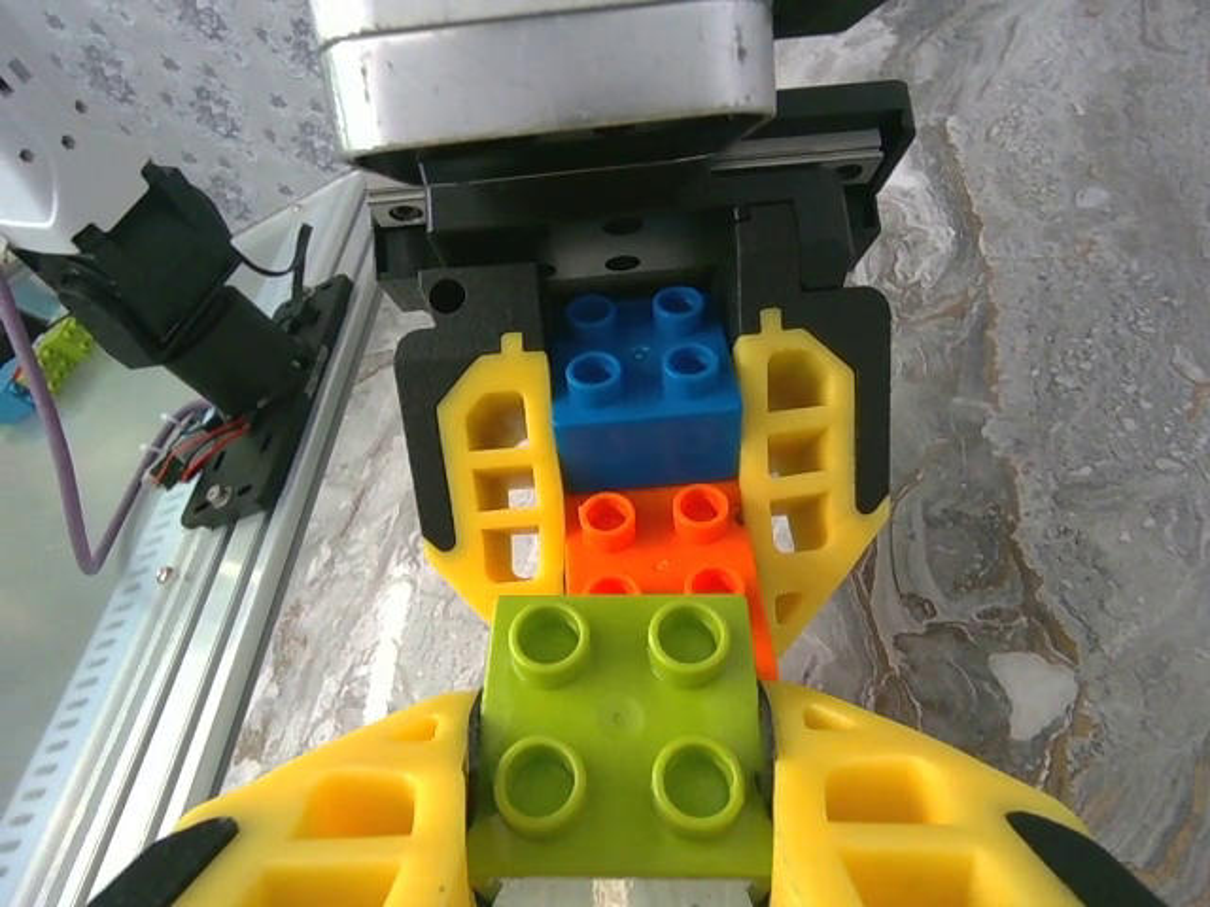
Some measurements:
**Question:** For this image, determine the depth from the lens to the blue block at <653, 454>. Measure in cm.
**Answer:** The blue block at <653, 454> sits about 12.7 centimetres away.

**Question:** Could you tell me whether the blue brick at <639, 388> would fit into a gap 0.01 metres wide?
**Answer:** no

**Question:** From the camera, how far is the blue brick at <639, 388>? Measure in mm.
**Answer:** The camera is 125 millimetres from the blue brick at <639, 388>.

